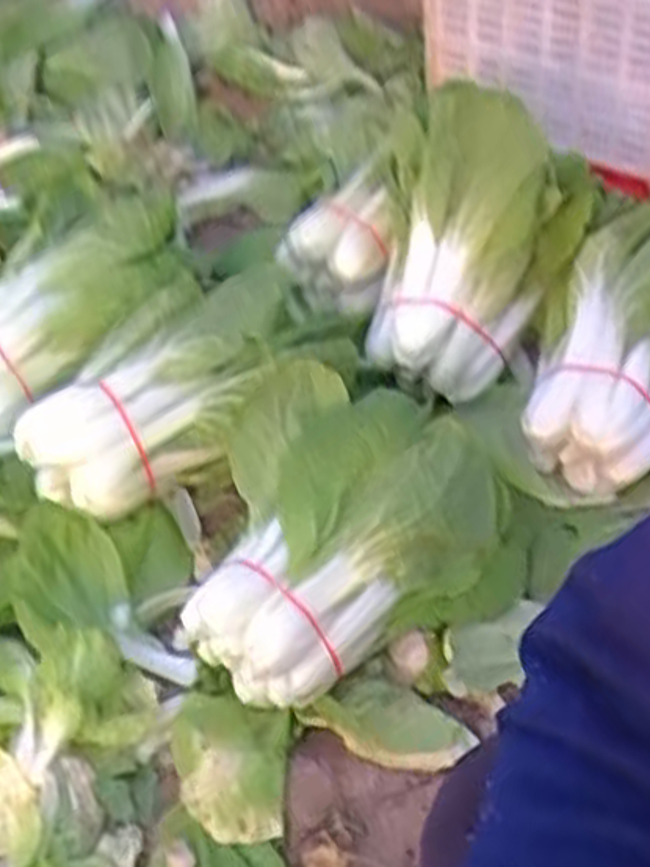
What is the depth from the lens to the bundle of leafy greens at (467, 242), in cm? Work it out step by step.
Edges: (519, 100), (380, 366)
Actual size across the line of sight ≈ 27.0 cm
Size in pixels = √((519 - 380)² + (366 - 100)²) = 300 px
Focal length ≈ 1130 px
Distance = focal length × actual size / size in pixels = 1130 × 27.0 / 300 = 101.7 cm
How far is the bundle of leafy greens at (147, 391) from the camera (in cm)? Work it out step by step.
Edges: (38, 492), (292, 326)
Actual size across the line of sight ≈ 25.8 cm
Size in pixels = √((292 - 38)² + (492 - 326)²) = 303 px
Distance = focal length × actual size / size in pixels = 1130 × 25.8 / 303 = 96.2 cm
